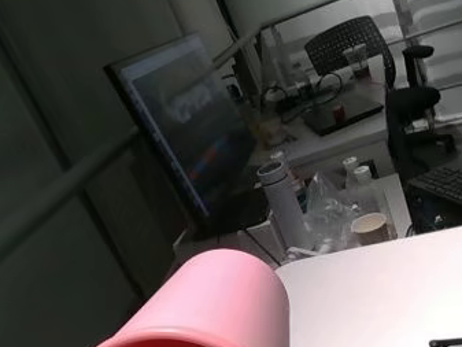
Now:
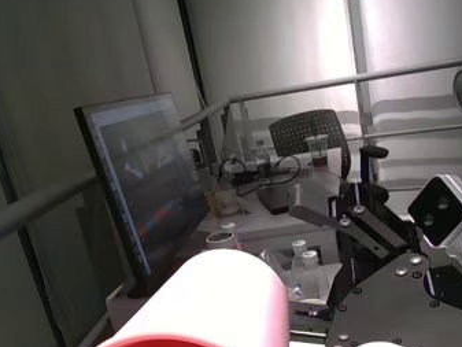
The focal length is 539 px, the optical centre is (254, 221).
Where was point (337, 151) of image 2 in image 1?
[379, 58]
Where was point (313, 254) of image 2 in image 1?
[365, 169]
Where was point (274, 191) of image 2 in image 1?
[319, 112]
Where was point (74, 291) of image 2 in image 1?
[143, 243]
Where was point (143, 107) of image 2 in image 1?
[171, 52]
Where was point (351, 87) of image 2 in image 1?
out of view
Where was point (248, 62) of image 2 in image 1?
out of view
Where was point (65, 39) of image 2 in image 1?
out of view
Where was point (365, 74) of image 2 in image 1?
out of view
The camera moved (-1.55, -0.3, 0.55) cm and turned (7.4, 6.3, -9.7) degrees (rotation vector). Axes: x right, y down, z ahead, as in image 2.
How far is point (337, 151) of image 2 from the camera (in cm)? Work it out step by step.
In image 1: (379, 58)
Lens distortion: small
With the camera's turn undone = (379, 58) rotated by (-7.4, -6.3, 9.7) degrees = (334, 151)
Shift in x = 334 − 337 = -3 px, too small to triangulate
Estimated depth ≈ 290.6 cm
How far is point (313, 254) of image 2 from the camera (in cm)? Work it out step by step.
In image 1: (365, 169)
Lens distortion: small
With the camera's turn undone = (365, 169) rotated by (-7.4, -6.3, 9.7) degrees = (306, 253)
Shift in x = 306 − 313 = -7 px, too small to triangulate
Estimated depth ≈ 124.0 cm
